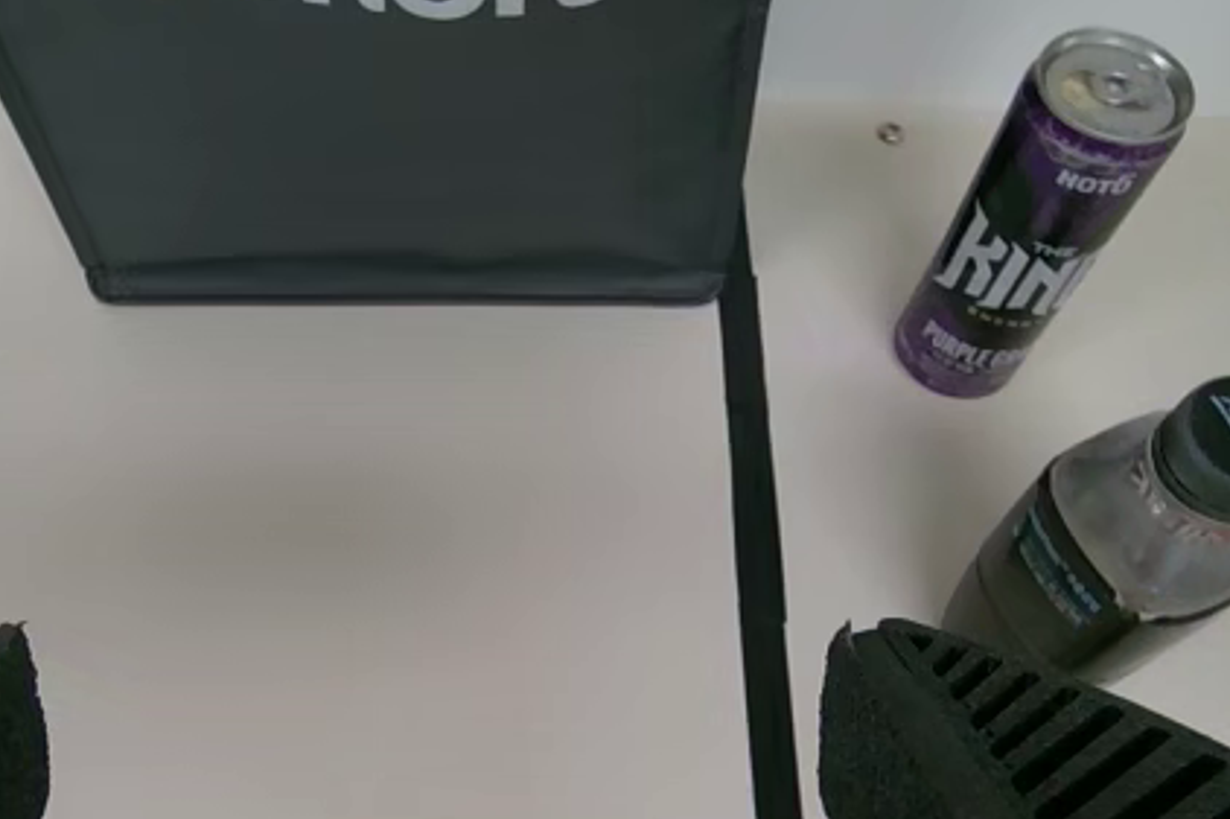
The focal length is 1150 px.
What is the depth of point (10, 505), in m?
0.486
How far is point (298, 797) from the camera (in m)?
0.435
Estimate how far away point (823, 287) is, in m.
0.541
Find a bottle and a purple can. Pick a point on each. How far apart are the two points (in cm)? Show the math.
Bottle: pixel (1149, 526), depth ≈ 33.7 cm
Purple can: pixel (1100, 115), depth ≈ 38.7 cm
Difference in the image plane ≈ 14.3 cm
Depth difference = 38.7 - 33.7 = 5.0 cm
Straight-line distance = √(difference in the image plane² + depth difference²) = √(14.3² + 5.0²) = 15.1 cm
